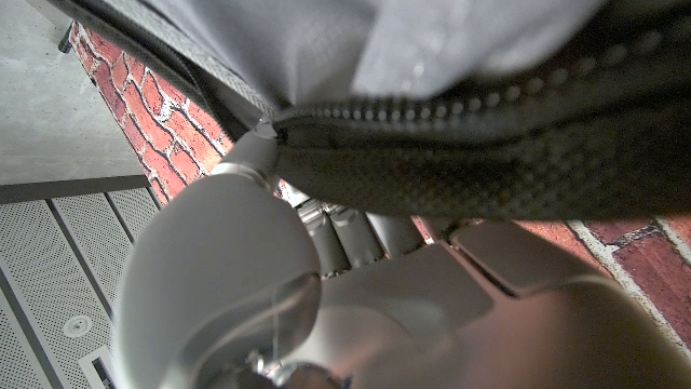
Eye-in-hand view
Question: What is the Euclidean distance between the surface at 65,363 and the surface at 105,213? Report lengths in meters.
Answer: 0.586 meters.

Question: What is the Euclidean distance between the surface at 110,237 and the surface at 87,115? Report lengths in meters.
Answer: 0.509 meters.

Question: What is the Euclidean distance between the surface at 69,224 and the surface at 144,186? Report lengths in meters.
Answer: 0.371 meters.

